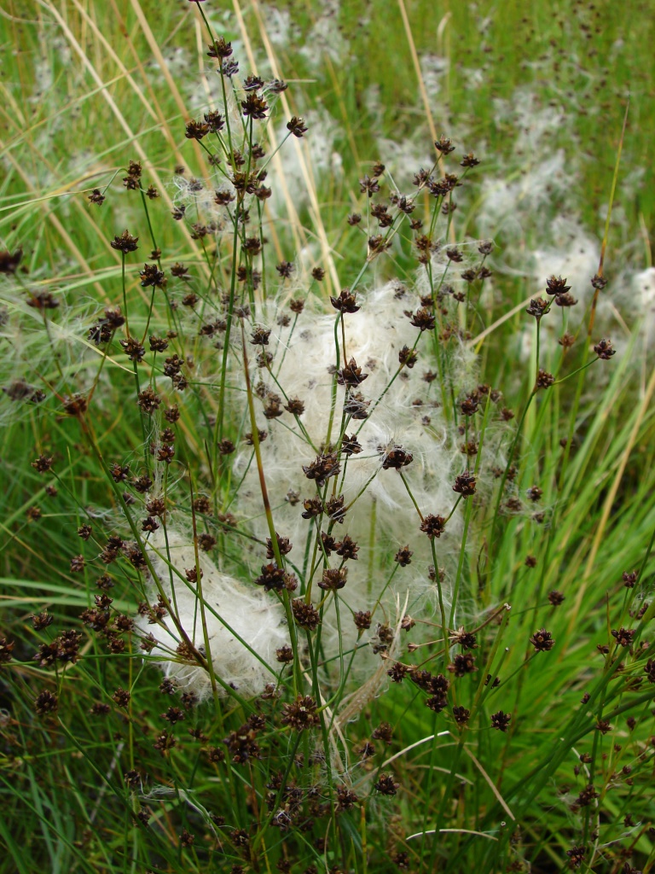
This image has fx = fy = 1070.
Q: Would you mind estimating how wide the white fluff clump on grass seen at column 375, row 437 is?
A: Around 72 mm.
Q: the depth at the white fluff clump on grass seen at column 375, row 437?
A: Around 340 mm.
